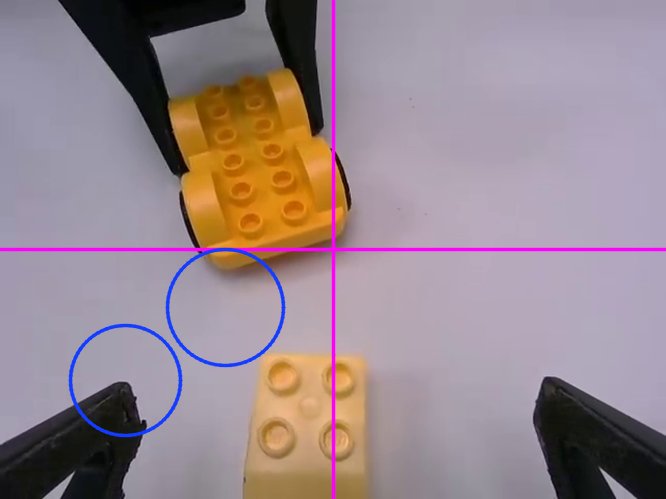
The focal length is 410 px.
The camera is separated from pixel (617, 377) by 14 centimetres.
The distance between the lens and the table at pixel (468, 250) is 17 centimetres.
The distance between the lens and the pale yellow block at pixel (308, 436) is 11 centimetres.
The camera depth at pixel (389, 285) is 16 centimetres.
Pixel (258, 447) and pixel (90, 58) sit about 26 centimetres from each other.
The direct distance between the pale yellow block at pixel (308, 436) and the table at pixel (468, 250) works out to 10 centimetres.
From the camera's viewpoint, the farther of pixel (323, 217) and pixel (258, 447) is pixel (323, 217).
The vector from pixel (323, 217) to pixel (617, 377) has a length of 11 centimetres.
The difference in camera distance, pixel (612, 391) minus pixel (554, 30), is -12 centimetres.
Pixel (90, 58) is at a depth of 25 centimetres.
